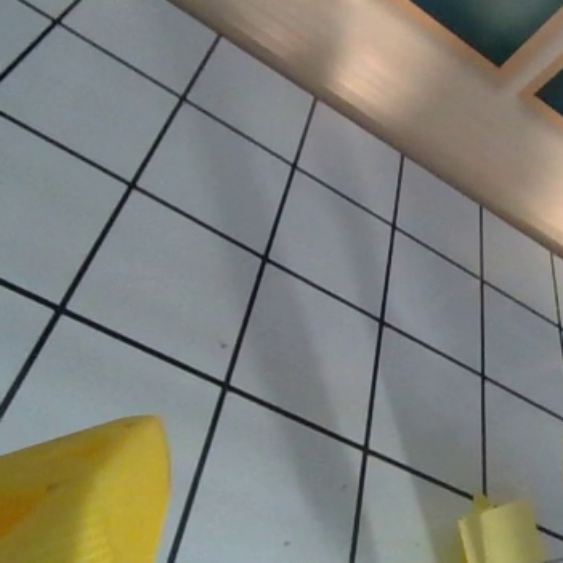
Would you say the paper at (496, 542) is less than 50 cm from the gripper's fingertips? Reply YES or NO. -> YES
